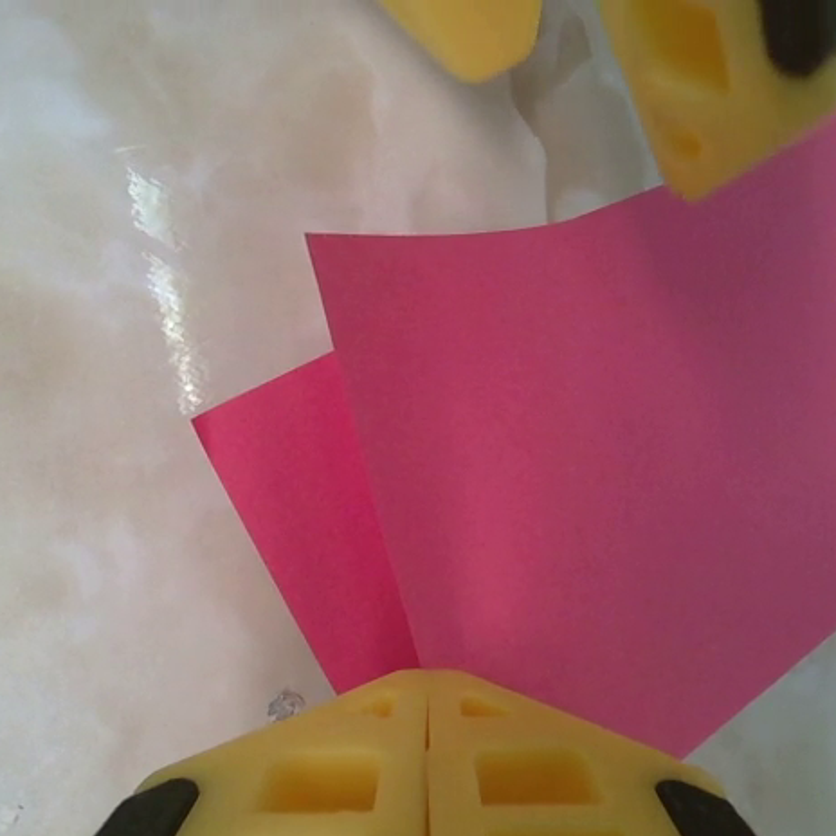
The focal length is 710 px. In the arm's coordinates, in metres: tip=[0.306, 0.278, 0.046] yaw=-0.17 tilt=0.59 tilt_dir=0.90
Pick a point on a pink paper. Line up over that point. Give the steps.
Pink paper: at (665, 431)
Spot straight below the gripper: (368, 646)
Error right in the image ≈ 0.062 m
Error up in the image ≈ 0.040 m
Image right, in the arm's axes = (cos(yaw), sin(yaw)) = (cos(-0.17), sin(-0.17)) = (0.986, -0.169)
Image up, in the arm's axes = (-sin(yaw), cos(yaw)) = (0.169, 0.986)
Move = error right × image right + error up × image up = 0.062 × (0.986, -0.169) + 0.040 × (0.169, 0.986) = (0.068, 0.029) m
New position = tip + move = (0.306, 0.278) + (0.068, 0.029) = (0.374, 0.307) m
Distance to move = √(0.068² + 0.029²) = 0.074 m
Already lined up (within 0.02 m)? 0.074 ≥ 0.02, so no
